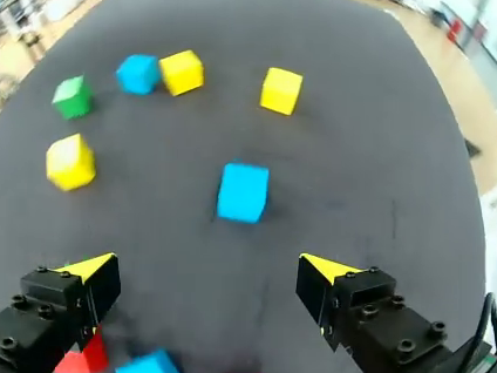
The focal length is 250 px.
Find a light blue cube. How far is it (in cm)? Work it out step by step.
Location: (243, 191)
Opposite edges: (219, 189), (266, 196)
Size in pixels = sqrt((266 - 219)^2 + (196 - 189)^2) = 48 px
Actual size ≈ 3.1 cm
Distance = focal length * actual size / size in pixels = 250 * 3.1 / 48 = 16.1 cm
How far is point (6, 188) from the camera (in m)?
0.194
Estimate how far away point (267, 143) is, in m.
0.218
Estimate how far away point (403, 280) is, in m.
0.154
